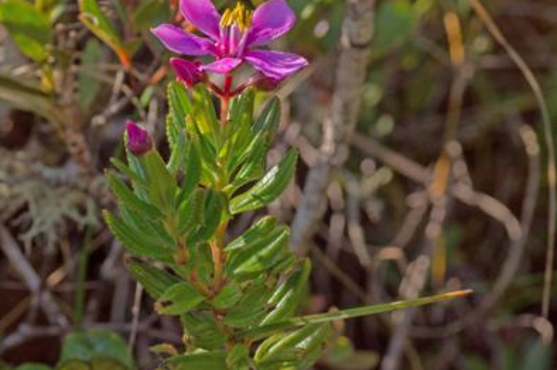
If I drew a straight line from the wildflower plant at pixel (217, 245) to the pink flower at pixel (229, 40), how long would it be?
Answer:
2.1 inches.
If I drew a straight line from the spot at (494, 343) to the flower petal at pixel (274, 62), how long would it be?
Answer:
13.7 inches.
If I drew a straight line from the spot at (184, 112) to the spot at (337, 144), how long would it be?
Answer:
6.1 inches.
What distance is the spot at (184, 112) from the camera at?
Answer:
18.3 inches.
